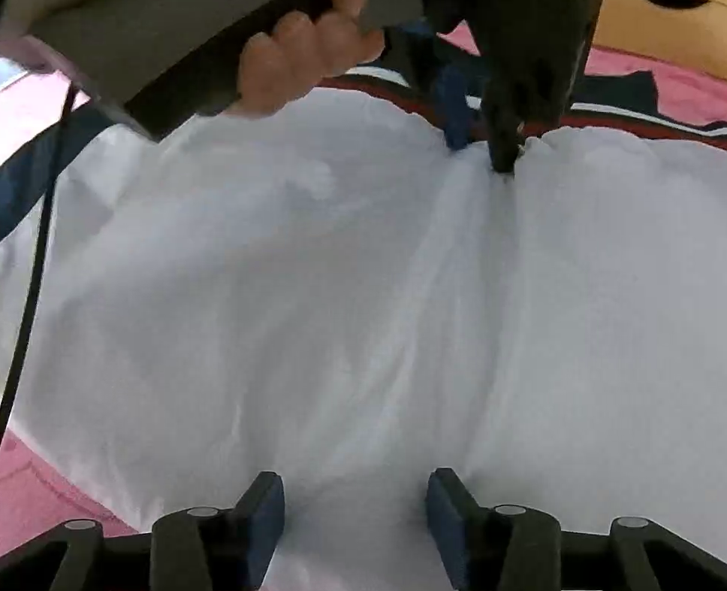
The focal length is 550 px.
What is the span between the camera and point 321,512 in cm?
13.3

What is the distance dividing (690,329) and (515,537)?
0.364ft

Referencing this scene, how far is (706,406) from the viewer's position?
0.138 m

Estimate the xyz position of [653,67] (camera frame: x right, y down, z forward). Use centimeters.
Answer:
(23.0, -18.8, 38.5)

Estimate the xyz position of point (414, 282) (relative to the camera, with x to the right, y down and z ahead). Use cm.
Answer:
(1.6, -0.4, 17.9)

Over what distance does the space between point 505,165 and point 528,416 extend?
10.8cm

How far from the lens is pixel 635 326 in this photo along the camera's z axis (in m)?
0.159

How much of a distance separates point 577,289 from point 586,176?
6.4 centimetres

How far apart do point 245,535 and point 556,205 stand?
16.0cm

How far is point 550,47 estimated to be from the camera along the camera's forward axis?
0.544ft

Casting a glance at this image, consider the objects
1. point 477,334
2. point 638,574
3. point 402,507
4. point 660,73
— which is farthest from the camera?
point 660,73

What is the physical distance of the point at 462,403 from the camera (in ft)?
0.491

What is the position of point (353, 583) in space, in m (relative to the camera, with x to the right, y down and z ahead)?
(-0.002, 0.068, 0.122)

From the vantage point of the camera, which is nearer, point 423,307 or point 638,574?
point 638,574

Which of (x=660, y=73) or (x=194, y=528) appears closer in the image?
(x=194, y=528)

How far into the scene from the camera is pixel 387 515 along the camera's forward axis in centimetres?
13.2

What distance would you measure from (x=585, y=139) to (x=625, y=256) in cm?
7.5

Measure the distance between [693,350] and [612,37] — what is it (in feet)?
1.180

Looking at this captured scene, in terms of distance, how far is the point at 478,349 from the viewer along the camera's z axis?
6.29 inches

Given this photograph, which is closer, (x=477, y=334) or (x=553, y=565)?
(x=553, y=565)

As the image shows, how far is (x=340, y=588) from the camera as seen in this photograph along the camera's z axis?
0.400 feet

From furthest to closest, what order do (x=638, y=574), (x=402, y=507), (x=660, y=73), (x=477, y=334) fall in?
(x=660, y=73)
(x=477, y=334)
(x=402, y=507)
(x=638, y=574)

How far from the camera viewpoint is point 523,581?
0.068 metres
